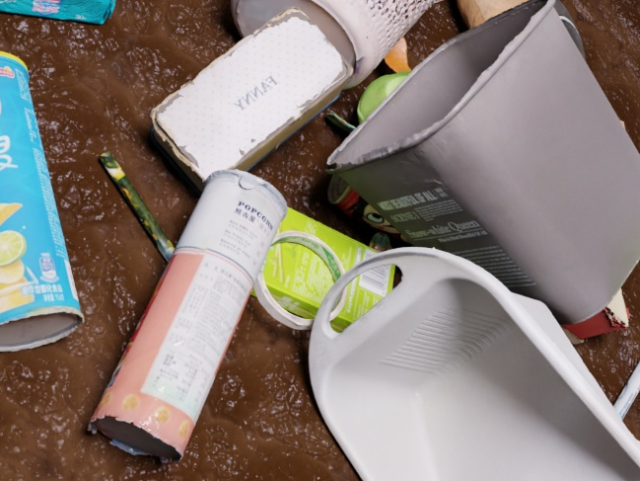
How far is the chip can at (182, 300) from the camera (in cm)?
67.5
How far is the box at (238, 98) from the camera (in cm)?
78.5
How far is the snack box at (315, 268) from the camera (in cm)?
80.0
